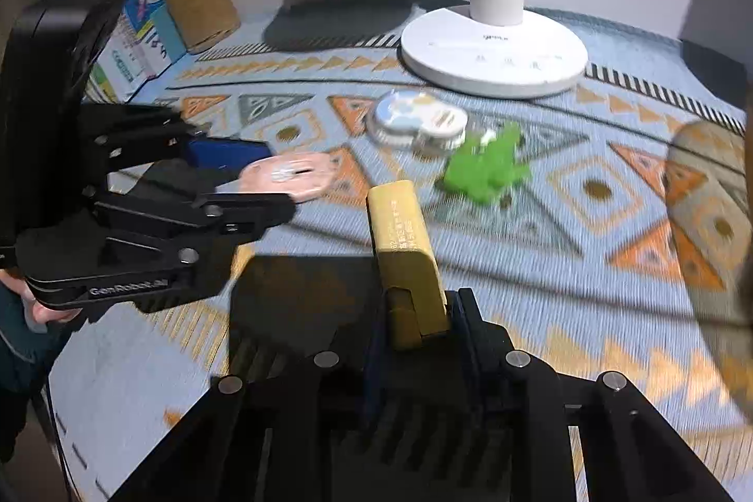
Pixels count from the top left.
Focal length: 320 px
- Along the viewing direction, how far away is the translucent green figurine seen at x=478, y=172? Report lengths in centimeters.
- Depth: 15.3 centimeters.
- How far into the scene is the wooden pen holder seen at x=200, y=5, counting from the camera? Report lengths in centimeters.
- The camera is 29.8 centimeters from the wooden pen holder seen at x=200, y=5.
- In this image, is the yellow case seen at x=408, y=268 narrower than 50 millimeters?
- yes
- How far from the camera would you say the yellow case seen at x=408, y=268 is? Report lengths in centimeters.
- It's about 12.7 centimeters away.
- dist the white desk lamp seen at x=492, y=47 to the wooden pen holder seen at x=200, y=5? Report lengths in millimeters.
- Estimated: 403 millimeters.
